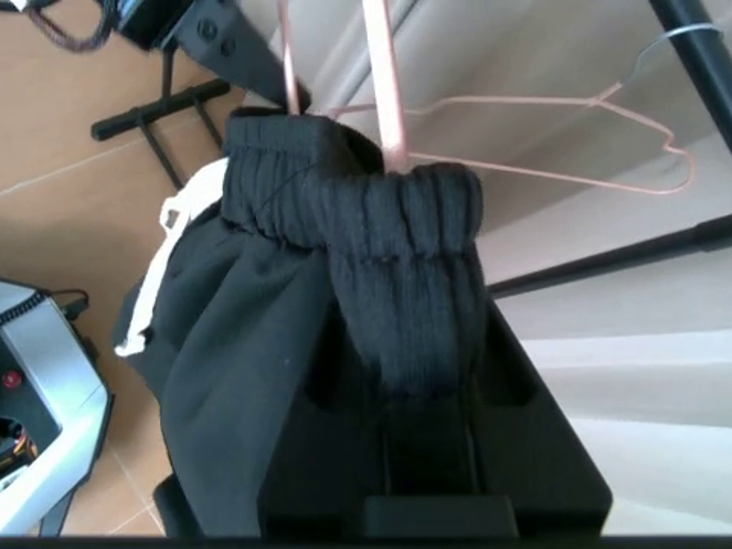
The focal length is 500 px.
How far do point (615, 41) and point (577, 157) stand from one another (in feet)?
0.559

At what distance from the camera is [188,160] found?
1.281 m

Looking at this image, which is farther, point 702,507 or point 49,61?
point 49,61

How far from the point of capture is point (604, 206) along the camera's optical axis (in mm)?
692

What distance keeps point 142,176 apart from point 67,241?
23.8 cm

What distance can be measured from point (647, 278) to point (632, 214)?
3.82 inches

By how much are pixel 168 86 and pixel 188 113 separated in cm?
8.5

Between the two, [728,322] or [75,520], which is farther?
[75,520]

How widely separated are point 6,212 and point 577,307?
123.7 cm

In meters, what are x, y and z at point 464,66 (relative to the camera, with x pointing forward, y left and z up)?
(0.768, -0.154, 0.328)

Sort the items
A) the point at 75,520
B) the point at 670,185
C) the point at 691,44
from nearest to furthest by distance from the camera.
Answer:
the point at 691,44 < the point at 670,185 < the point at 75,520

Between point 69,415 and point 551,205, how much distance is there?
95.1 cm

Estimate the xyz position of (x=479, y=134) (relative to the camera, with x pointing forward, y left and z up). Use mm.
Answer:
(822, -190, 235)

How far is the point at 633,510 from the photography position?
0.977 meters

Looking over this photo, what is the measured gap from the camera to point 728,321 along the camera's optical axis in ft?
2.010

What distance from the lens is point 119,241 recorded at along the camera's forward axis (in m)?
1.191

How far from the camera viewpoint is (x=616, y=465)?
37.50 inches

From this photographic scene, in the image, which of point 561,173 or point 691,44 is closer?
point 691,44

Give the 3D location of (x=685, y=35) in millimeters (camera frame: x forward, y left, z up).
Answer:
(296, -195, 146)

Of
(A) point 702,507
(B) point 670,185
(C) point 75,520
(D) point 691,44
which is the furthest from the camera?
(C) point 75,520

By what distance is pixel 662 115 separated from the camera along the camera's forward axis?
568 millimetres

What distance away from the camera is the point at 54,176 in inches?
45.52

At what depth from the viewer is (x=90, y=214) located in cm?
117.6
